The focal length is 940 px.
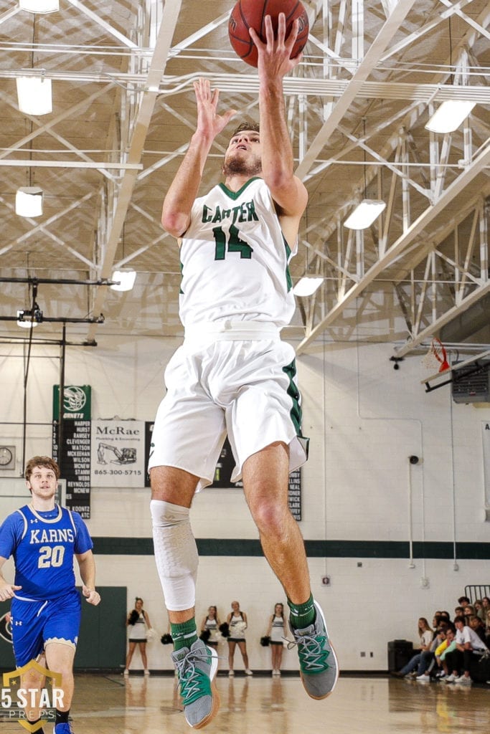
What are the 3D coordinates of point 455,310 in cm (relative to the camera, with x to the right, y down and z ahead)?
(418, -113, 1862)

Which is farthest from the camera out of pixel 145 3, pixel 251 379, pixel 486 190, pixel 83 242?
pixel 83 242

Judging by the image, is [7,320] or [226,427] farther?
[7,320]

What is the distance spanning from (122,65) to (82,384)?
9.05 m

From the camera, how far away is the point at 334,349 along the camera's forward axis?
23.2 metres

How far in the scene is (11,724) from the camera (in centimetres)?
1013

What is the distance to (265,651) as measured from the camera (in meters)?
21.4

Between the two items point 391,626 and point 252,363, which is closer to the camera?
point 252,363

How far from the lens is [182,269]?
4.00 meters

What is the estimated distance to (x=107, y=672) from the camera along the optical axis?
20500mm

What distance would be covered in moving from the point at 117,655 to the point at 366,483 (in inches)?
278

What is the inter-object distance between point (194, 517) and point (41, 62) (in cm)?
1101

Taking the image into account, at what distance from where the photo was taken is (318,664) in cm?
337

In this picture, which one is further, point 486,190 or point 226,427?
point 486,190

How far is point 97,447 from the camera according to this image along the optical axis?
21.6 meters

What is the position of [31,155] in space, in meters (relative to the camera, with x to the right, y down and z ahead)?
(-4.00, -3.97, 17.64)

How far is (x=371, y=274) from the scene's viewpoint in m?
17.5

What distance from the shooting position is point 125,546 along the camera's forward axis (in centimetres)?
2144

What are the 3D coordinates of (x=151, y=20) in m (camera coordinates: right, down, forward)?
(-1.10, -4.08, 11.05)

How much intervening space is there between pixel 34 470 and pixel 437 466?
1717cm

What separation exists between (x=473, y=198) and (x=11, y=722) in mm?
12944

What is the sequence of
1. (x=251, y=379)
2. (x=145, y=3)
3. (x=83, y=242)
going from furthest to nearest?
(x=83, y=242) > (x=145, y=3) > (x=251, y=379)

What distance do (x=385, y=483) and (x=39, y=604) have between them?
16643mm
